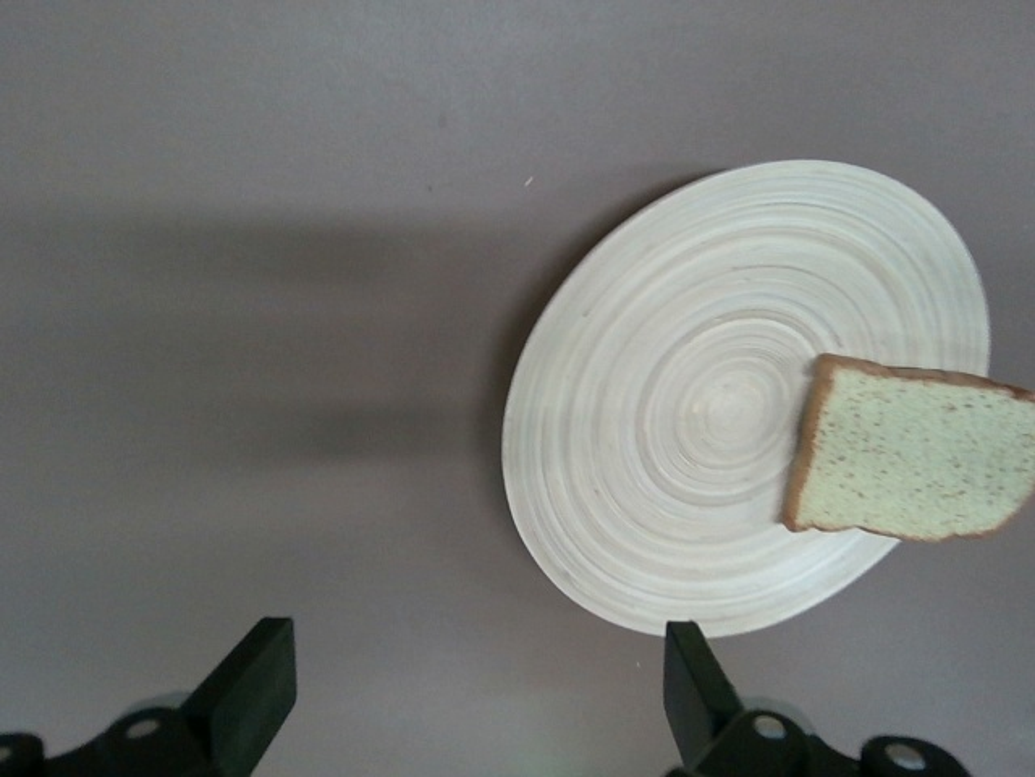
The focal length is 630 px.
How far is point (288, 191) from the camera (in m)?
0.30
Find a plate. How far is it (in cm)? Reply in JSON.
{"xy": [655, 397], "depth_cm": 37.1}
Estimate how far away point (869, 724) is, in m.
0.55
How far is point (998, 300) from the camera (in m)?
0.41
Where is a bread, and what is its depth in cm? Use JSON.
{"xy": [911, 454], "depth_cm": 37.8}
